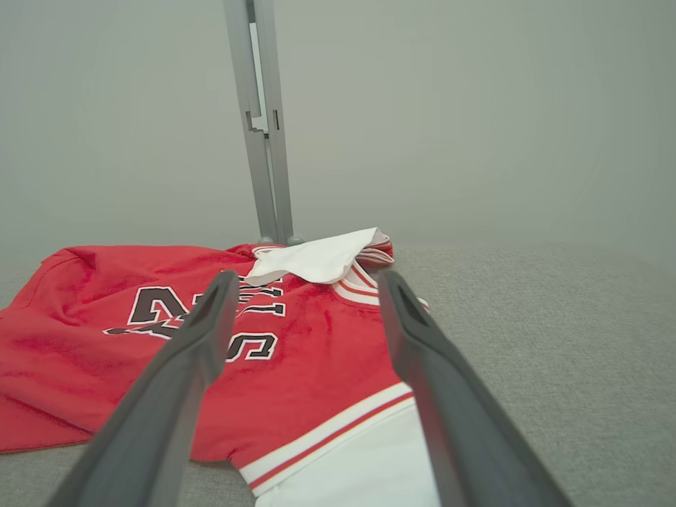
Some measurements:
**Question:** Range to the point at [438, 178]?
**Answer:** roughly 69.2 cm

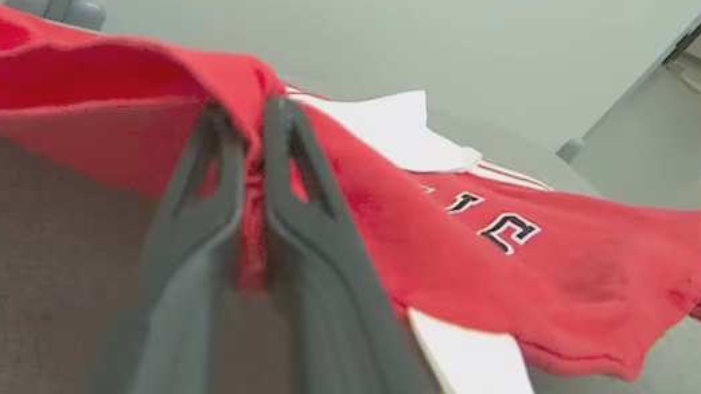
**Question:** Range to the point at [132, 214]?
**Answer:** roughly 28.5 cm

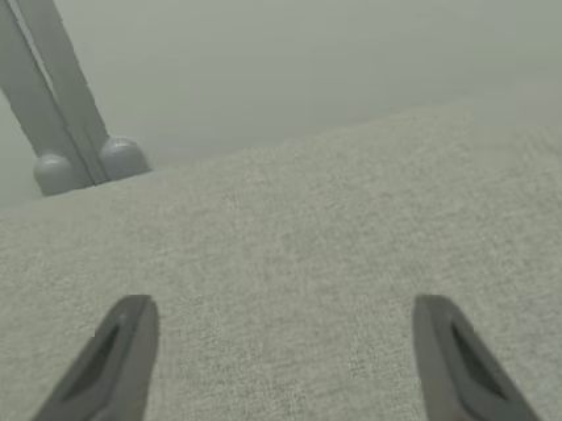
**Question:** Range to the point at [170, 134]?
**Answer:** roughly 62.8 cm

